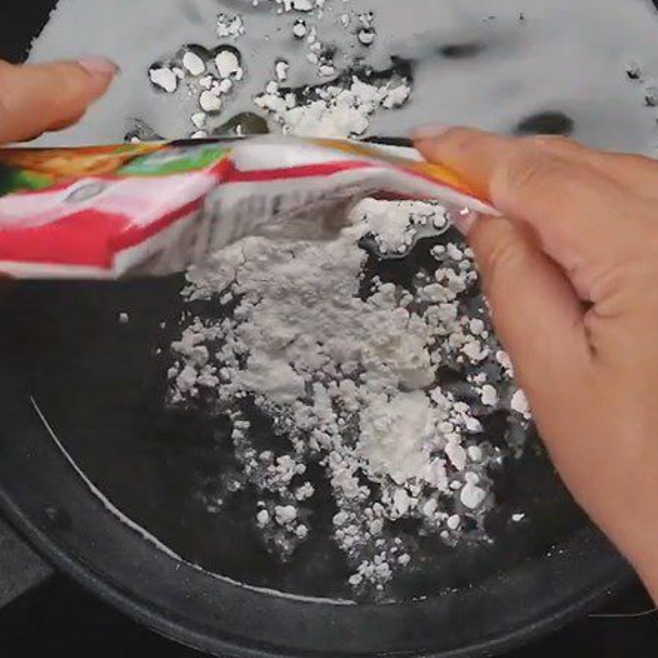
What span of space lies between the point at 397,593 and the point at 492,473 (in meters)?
0.07

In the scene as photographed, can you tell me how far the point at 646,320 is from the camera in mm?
390

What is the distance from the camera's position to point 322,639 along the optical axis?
1.74ft

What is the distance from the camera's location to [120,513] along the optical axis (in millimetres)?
556

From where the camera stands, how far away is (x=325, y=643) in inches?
20.8

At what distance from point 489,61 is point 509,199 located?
0.49ft

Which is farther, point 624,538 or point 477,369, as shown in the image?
point 477,369

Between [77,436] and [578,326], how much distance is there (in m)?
0.25

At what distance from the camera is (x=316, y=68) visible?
0.55m

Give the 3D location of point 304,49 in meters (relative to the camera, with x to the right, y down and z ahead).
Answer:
(-0.01, -0.12, 0.55)

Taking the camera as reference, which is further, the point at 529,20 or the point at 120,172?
the point at 529,20

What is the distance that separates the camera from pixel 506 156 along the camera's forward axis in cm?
43

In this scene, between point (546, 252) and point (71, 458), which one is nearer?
point (546, 252)

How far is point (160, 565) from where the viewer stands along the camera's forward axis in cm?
55

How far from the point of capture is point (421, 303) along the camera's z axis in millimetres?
540

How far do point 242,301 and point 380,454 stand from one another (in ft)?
0.29

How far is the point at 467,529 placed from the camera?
0.54 m

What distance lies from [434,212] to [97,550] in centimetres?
20

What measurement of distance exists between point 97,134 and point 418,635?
26 centimetres

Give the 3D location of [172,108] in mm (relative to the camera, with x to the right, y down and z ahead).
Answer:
(-68, -96, 551)

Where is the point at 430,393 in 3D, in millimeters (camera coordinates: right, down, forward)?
(43, 28, 539)
